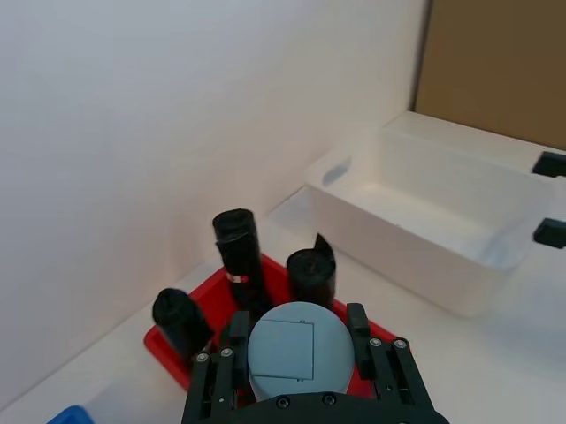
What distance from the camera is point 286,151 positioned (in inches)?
24.28

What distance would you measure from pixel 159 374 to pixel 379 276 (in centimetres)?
32.0

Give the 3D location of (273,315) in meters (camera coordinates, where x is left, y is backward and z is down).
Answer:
(0.005, -0.170, 0.053)

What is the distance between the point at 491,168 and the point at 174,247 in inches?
18.80

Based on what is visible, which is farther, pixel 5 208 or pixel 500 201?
pixel 500 201

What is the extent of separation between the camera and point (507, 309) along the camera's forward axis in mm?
453

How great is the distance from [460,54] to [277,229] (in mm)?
550

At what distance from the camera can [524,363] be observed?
1.315 feet

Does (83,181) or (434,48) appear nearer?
(83,181)

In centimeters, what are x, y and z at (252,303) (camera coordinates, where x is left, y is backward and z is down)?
(4.0, -42.5, 11.8)

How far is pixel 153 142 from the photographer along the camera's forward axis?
42.3 centimetres

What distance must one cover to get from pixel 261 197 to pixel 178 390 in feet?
1.059

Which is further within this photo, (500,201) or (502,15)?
(502,15)

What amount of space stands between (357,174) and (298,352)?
51.4 cm

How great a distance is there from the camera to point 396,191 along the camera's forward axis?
638 mm

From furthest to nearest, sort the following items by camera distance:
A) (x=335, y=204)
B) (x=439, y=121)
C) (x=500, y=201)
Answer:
(x=439, y=121) > (x=500, y=201) > (x=335, y=204)

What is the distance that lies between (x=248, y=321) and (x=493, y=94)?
2.578 ft

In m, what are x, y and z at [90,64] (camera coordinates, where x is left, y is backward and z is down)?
(0.193, -0.342, -0.141)

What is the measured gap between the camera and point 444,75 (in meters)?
0.784

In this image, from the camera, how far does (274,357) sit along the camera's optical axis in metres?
0.160

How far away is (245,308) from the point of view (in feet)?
1.407

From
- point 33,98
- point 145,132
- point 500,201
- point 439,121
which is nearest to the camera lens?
point 33,98

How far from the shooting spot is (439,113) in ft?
2.741
